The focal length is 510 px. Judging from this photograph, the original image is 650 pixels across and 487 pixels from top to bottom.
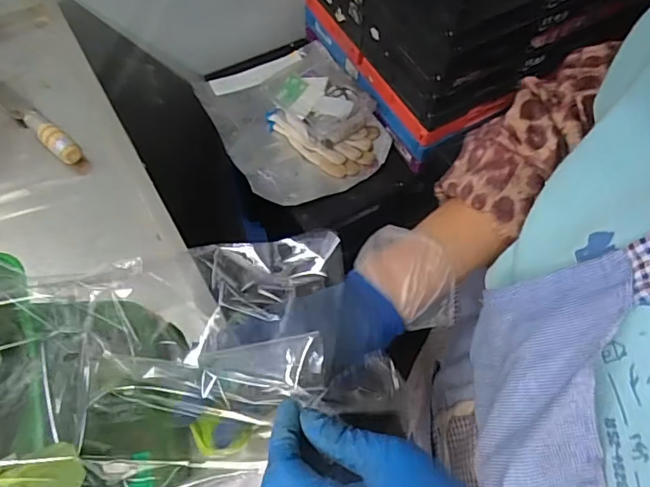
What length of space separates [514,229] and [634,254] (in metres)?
0.142

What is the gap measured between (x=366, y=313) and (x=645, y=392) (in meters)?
0.185

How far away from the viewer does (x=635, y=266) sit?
21.5cm

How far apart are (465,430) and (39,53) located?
668mm

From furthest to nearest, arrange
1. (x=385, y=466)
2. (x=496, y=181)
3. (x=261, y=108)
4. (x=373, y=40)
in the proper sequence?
(x=261, y=108)
(x=373, y=40)
(x=496, y=181)
(x=385, y=466)

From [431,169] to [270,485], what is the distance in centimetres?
69.1

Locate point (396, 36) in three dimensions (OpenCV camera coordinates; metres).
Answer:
(0.105, -0.303, 0.746)

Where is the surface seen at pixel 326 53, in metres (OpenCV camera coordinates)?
(0.005, -0.372, 1.002)

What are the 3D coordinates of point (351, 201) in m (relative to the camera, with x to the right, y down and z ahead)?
(0.045, -0.071, 0.865)

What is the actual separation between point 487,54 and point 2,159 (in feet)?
2.150

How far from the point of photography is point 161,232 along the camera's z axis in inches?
21.12

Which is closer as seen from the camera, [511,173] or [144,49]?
[511,173]

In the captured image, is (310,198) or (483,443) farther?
(310,198)

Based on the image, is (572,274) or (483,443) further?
(483,443)

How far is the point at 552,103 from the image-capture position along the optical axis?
366 mm

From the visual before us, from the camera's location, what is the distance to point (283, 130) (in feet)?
3.021

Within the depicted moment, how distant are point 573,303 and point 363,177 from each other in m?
0.654

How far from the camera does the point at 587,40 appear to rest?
81.6cm

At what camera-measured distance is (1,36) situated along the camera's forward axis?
2.158 ft

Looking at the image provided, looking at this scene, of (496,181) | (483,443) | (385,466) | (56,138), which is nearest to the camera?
(385,466)

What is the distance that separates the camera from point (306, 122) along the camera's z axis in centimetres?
85.8

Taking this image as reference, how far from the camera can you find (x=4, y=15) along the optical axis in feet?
2.194

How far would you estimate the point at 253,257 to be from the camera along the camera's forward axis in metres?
0.383
